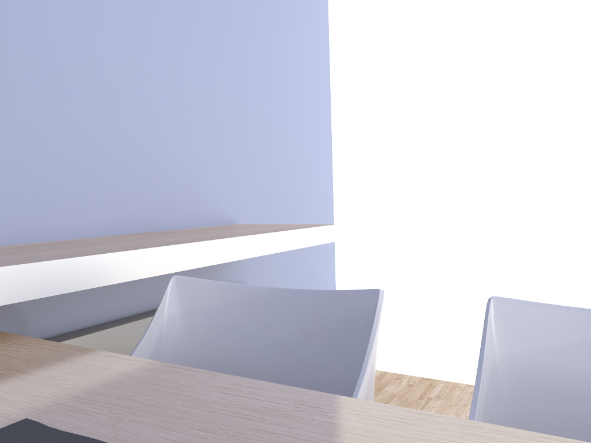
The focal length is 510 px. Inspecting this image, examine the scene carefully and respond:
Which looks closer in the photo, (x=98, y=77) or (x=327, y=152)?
(x=98, y=77)

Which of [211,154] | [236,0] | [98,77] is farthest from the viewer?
[236,0]

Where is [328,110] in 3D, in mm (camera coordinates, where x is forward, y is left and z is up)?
(2792, -178, 606)

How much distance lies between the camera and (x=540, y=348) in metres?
0.68

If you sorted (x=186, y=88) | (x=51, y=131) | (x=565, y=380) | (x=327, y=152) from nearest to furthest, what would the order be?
1. (x=565, y=380)
2. (x=51, y=131)
3. (x=186, y=88)
4. (x=327, y=152)

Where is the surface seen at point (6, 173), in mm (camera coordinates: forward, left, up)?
(1280, 724, 121)

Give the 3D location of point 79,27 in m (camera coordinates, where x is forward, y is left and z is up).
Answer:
(1.46, 0.62, 0.56)

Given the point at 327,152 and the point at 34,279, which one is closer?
the point at 34,279

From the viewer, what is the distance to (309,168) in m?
2.61

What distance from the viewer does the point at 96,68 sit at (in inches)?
59.5

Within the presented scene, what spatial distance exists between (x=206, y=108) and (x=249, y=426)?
1.60 m

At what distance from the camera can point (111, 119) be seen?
1558 mm

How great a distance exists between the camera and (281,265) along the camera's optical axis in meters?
2.38

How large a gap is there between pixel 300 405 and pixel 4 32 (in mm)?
1238

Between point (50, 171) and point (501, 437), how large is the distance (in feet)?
4.26

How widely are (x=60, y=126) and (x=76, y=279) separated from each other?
0.65 metres

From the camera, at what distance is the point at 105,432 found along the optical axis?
19.0 inches

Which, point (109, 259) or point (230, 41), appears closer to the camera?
point (109, 259)

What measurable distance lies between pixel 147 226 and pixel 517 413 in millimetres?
1293

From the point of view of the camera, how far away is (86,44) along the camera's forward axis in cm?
148

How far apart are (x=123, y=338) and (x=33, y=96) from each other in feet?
2.33

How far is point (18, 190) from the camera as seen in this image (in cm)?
131

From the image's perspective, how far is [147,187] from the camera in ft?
5.51
